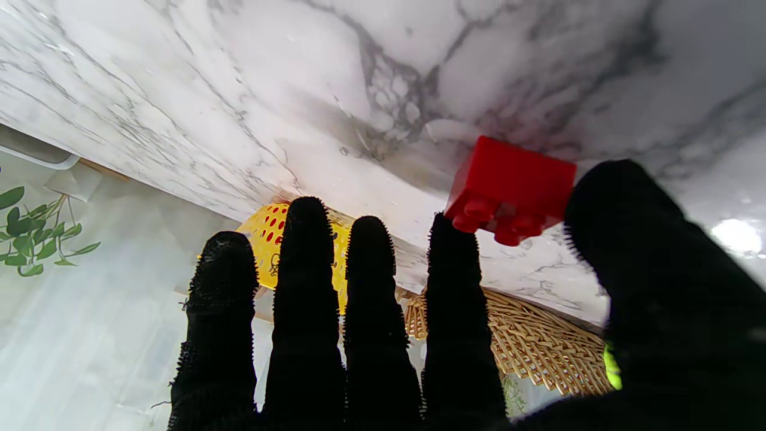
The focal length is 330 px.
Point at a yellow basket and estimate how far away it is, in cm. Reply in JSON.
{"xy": [261, 228], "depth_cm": 25.5}
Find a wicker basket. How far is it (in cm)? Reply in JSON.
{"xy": [546, 351], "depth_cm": 30.8}
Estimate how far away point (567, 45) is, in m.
0.068
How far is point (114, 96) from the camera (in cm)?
18.5
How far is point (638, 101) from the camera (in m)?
0.074
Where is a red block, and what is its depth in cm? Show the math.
Pixel: (511, 186)
Edges: (495, 240), (524, 149)
Size in the image = √((524 − 495)² + (240 − 149)²) = 96 px
True size ≈ 3.1 cm
Distance = focal length × true size ÷ size in the image = 330 × 3.1 ÷ 96 = 10.7 cm
